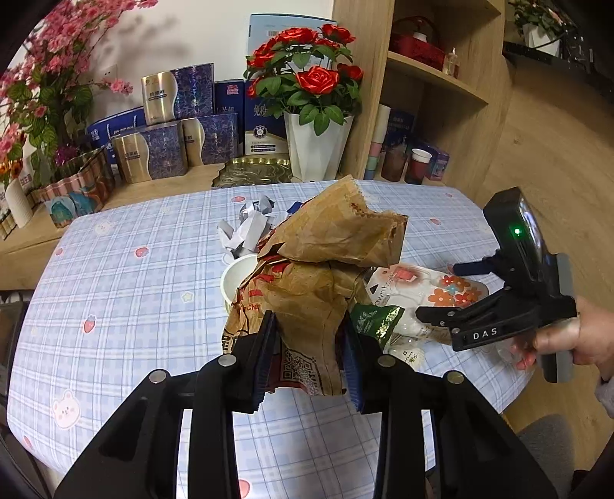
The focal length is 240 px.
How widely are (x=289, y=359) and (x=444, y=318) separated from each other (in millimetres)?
150

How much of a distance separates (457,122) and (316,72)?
23.02 inches

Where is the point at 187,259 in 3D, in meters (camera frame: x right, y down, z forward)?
(-0.185, 0.007, 0.341)

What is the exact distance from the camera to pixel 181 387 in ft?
0.207

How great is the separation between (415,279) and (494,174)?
0.720 meters

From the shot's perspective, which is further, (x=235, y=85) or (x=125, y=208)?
(x=235, y=85)

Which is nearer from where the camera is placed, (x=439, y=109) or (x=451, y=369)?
(x=451, y=369)

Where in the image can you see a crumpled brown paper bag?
[326, 261]

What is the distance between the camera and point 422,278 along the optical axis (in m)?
0.270

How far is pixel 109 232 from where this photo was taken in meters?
0.368

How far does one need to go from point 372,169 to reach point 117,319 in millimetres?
673

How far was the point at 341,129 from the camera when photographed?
1.635 feet

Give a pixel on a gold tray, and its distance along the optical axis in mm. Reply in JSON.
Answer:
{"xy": [253, 175], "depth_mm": 621}

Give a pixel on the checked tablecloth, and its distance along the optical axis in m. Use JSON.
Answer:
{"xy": [127, 292], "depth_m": 0.278}

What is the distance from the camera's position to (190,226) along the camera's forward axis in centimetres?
39.8

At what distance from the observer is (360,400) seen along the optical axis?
0.062 metres

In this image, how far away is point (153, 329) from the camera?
0.247 meters

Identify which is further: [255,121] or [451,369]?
[255,121]

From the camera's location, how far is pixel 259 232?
27.3cm

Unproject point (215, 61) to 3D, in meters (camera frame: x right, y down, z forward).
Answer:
(-0.297, -0.644, 0.544)
